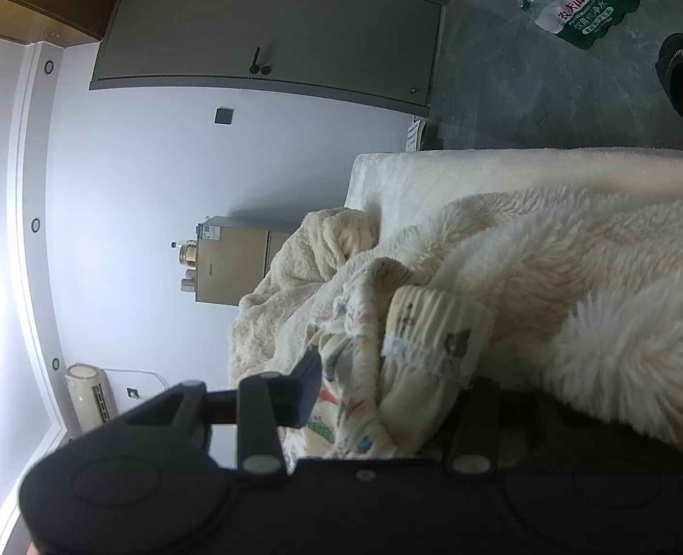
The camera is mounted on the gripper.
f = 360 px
Query: Would you say the spot at (x=182, y=374) is behind the spot at (x=187, y=64), depth-wise, from the camera's view? Write 1 for yes and 0 for no.
Result: 1
Query: Work out how far the spot at (x=111, y=49) is from the spot at (x=555, y=77). No need to be exact. Answer in a sentence.
Result: The straight-line distance between the spot at (x=111, y=49) and the spot at (x=555, y=77) is 2.4 metres.
Query: How far is the spot at (x=254, y=310) from me, looking through this camera? No need to be exact. Answer in a sentence.
Result: From the viewpoint of this photo, the spot at (x=254, y=310) is 0.7 metres away.
Query: distance camera the spot at (x=140, y=162)
No need to be exact. Answer in a sentence.
Result: The z-distance from the camera to the spot at (x=140, y=162) is 1.9 metres.
Query: Work out how far the spot at (x=555, y=77) is from the camera's viewpoint. No need to be exact. Answer in a sentence.
Result: The camera is separated from the spot at (x=555, y=77) by 0.8 metres.
Query: how far away is the spot at (x=173, y=323) from the camera in this shot
No need to be exact. Answer in a sentence.
Result: The spot at (x=173, y=323) appears at a camera distance of 2.2 metres.
